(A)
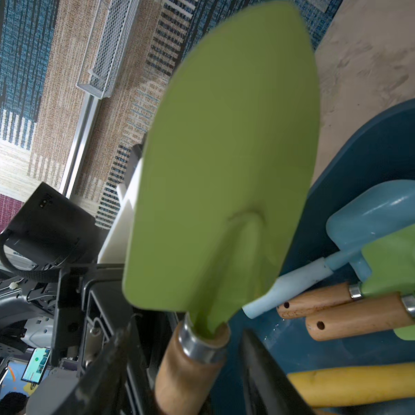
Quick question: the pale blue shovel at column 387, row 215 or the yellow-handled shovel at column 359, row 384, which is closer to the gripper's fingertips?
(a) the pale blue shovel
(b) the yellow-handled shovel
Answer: b
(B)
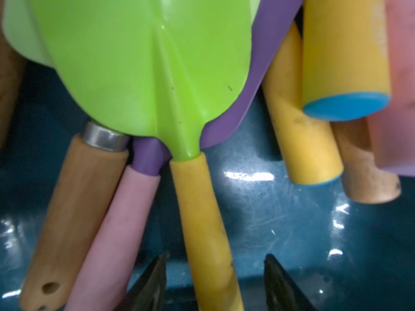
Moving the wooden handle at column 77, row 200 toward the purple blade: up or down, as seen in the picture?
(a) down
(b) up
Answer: b
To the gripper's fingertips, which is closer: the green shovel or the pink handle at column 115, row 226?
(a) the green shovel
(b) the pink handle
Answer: b
